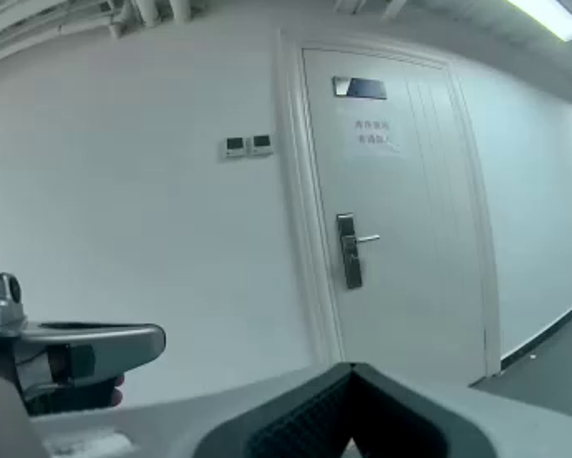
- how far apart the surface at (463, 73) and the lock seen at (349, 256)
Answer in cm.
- Approximately 138.8 cm
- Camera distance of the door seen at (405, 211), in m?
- Approximately 1.084 m
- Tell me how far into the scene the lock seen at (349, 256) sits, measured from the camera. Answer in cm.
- Approximately 104.5 cm
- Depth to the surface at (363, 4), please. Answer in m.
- Approximately 1.061 m
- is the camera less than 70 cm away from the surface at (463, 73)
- No
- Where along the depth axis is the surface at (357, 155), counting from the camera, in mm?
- Approximately 1083 mm
